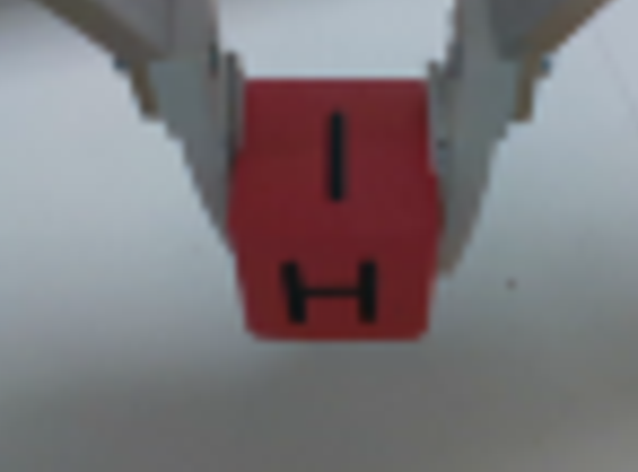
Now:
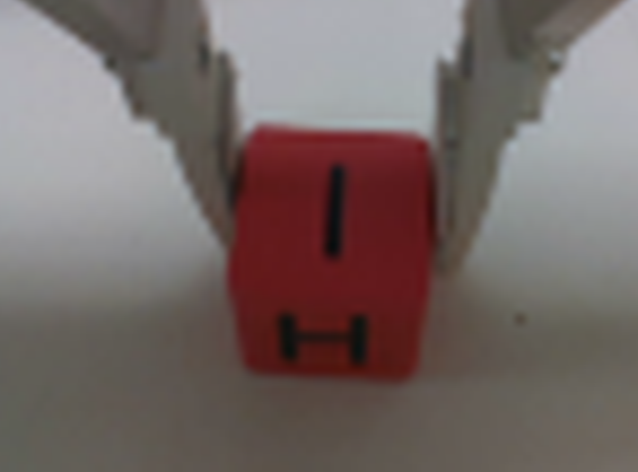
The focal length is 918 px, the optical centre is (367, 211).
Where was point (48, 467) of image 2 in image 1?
[151, 441]
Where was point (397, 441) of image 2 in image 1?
[415, 392]
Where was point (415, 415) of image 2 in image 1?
[427, 370]
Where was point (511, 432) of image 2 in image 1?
[503, 375]
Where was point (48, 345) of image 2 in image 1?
[134, 345]
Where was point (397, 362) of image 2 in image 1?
[408, 333]
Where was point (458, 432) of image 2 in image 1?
[462, 380]
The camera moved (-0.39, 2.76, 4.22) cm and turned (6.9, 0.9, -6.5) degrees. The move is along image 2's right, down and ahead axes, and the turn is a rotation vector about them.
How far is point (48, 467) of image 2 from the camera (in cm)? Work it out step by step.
In image 1: (151, 441)
Lens distortion: small
Corrected for the turn = (151, 441) rotated by (-6.9, -0.9, 6.5) degrees = (95, 535)
Parallax in y = 535 - 467 = 68 px
Pixels from centre = 535 - 211 = 324 px
Depth = (focal length * move down - pixels from centre * move ahead) / parallax = (918 * 2.76 - 324 * 4.22) / 68 = (2533.68 - 1367.28) / 68 = 1166.4 / 68 = 17.2 cm
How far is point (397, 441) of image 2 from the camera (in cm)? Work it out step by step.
In image 1: (415, 392)
Lens distortion: small
Corrected for the turn = (415, 392) rotated by (-6.9, -0.9, 6.5) degrees = (374, 514)
Parallax in y = 514 - 441 = 73 px
Pixels from centre = 514 - 211 = 303 px
Depth = (focal length * move down - pixels from centre * move ahead) / parallax = (918 * 2.76 - 303 * 4.22) / 73 = (2533.68 - 1278.66) / 73 = 1255.02 / 73 = 17.2 cm
